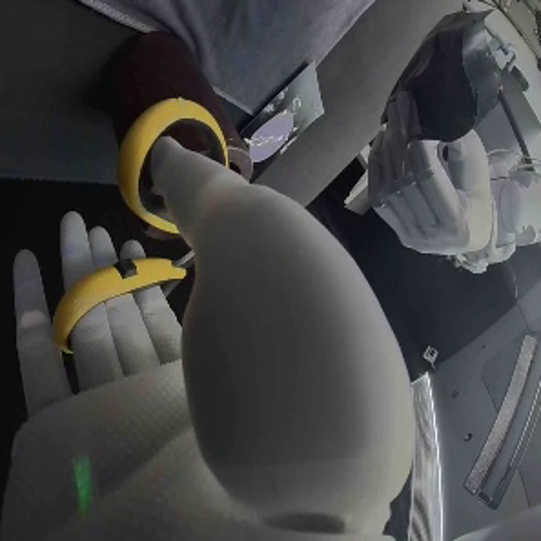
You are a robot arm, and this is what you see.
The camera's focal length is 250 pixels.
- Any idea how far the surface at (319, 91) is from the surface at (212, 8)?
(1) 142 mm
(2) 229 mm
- (2)
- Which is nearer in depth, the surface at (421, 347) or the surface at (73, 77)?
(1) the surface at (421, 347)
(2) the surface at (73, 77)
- (2)
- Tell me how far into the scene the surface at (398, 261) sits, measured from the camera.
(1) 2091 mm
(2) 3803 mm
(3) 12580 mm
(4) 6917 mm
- (1)
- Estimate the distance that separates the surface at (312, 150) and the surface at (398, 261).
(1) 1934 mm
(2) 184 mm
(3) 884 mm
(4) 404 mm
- (1)
